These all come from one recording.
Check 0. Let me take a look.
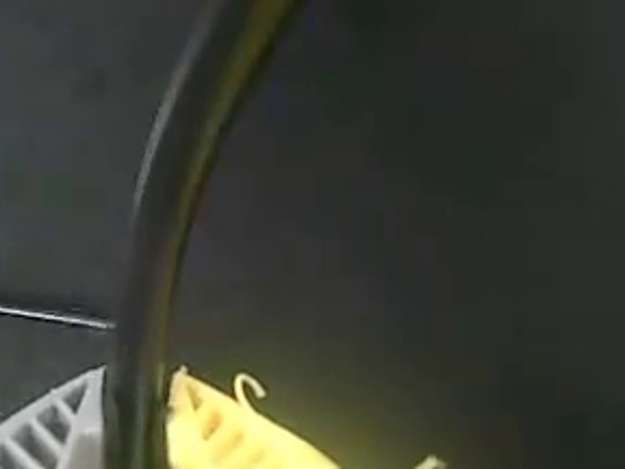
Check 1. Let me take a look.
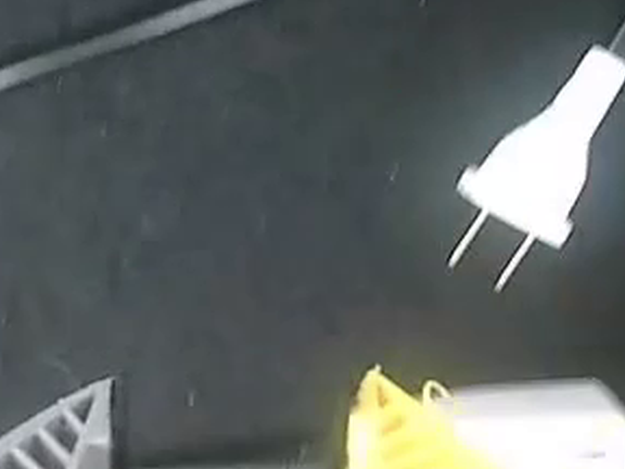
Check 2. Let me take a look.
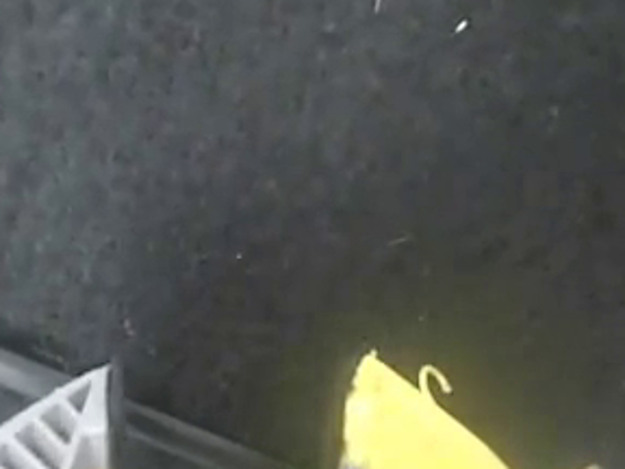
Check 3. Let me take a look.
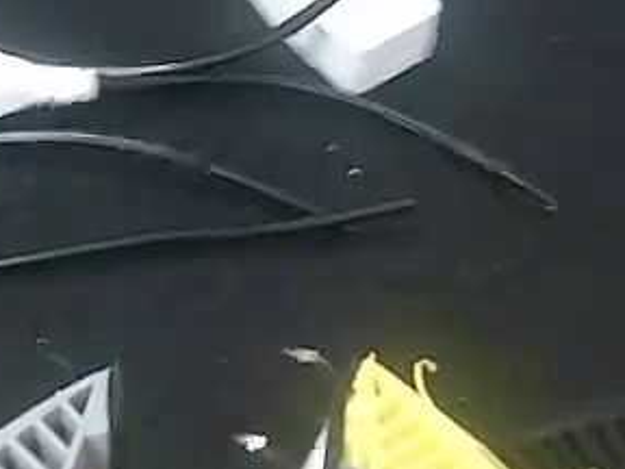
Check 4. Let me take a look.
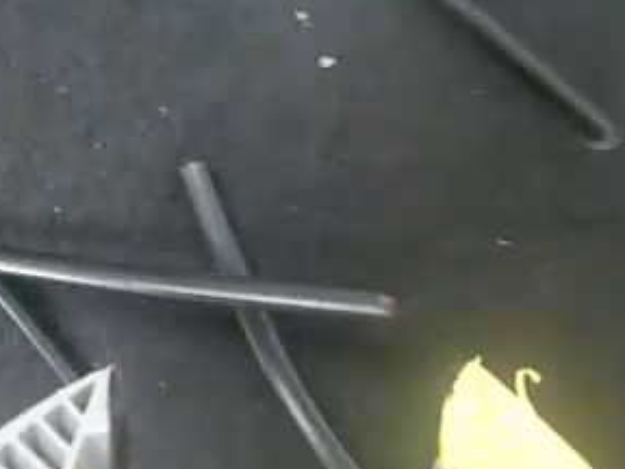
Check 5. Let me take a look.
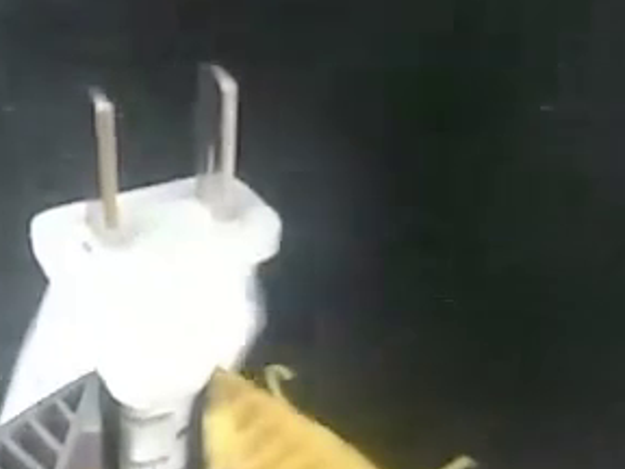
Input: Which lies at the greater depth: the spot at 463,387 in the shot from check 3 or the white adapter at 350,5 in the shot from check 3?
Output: white adapter at 350,5 in the shot from check 3
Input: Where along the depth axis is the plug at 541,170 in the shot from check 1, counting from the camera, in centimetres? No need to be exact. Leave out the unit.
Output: 22
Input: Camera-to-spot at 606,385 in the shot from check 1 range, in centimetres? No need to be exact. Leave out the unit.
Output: 24
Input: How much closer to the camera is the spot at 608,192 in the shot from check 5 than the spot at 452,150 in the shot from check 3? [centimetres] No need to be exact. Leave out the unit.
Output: 11
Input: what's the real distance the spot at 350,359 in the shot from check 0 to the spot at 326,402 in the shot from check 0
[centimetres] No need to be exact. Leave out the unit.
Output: 1
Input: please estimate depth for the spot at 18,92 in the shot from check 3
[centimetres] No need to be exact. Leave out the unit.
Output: 26
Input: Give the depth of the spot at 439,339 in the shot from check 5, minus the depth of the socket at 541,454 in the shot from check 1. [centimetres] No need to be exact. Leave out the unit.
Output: -5
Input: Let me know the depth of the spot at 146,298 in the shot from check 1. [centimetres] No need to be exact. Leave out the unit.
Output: 22
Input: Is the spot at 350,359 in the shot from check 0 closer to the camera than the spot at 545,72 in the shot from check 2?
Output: no
